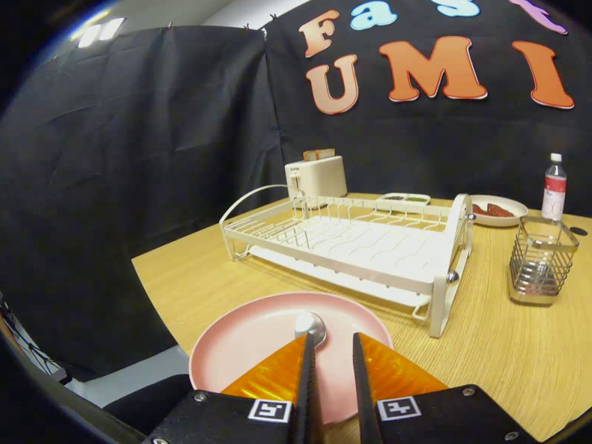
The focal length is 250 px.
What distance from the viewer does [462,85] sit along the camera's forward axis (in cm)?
52.2

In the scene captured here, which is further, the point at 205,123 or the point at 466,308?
the point at 205,123

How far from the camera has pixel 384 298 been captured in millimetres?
266

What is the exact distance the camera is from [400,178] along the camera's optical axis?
820 mm

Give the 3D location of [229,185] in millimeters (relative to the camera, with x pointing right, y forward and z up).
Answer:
(-303, 1072, 188)

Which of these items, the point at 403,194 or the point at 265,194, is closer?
the point at 403,194

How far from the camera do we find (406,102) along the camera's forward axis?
0.692 metres

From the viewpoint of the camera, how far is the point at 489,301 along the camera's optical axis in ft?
0.697

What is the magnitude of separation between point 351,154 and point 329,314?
841 millimetres

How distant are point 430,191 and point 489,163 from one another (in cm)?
24.0

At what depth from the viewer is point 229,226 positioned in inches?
17.73

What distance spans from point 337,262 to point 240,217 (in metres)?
0.592

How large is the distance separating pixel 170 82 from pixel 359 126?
86.7 centimetres

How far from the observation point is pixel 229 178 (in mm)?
1068

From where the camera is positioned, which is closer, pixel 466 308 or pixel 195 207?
pixel 466 308

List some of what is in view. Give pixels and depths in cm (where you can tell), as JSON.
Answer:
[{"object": "wire basket", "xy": [540, 260]}, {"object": "white dish rack", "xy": [360, 246], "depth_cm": 43.0}, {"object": "pink plate", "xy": [246, 346], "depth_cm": 21.0}, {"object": "bottle", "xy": [554, 187]}, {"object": "wooden table", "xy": [517, 354], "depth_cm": 12.5}, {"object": "white toaster", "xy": [316, 176], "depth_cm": 67.9}]

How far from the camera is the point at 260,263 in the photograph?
430 millimetres

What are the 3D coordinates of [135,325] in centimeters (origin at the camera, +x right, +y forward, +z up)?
(-80.2, 90.4, -54.2)
